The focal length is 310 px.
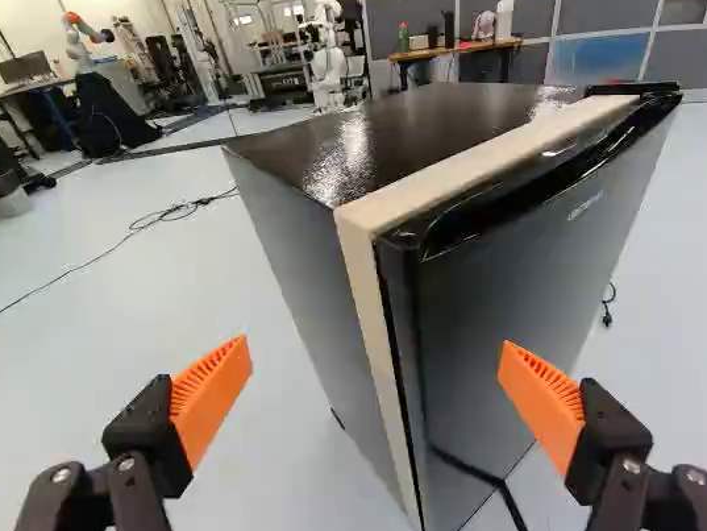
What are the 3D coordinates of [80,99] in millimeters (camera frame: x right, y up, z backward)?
(-3667, 2237, -4528)

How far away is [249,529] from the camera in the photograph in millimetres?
745

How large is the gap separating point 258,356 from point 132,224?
6.667ft

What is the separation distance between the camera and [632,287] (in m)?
1.137

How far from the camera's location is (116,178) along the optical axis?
382.8 cm

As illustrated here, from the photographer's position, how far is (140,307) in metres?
1.620

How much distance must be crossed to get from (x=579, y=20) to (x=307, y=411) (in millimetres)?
3871

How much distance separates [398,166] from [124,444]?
0.910 feet

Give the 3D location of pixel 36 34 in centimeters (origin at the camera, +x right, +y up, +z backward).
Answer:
(-491.9, 357.8, -513.9)

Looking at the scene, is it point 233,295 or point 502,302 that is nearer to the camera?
point 502,302

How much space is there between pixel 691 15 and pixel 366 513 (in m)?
4.465

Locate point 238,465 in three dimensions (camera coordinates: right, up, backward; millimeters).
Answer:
(-316, -555, -878)

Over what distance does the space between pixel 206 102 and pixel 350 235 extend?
8.832 metres

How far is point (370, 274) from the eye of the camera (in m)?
0.250

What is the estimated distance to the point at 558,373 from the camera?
0.136 meters

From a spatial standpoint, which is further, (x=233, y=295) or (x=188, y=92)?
(x=188, y=92)

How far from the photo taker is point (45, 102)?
5.368m

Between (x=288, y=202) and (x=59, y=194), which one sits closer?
(x=288, y=202)

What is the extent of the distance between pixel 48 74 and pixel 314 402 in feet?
22.064

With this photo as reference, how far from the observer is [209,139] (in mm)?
4822

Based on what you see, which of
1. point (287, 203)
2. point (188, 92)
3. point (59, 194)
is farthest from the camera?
point (188, 92)

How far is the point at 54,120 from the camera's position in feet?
18.195

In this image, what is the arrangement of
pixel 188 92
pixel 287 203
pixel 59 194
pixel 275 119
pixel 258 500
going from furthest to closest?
pixel 188 92 > pixel 275 119 > pixel 59 194 > pixel 258 500 > pixel 287 203
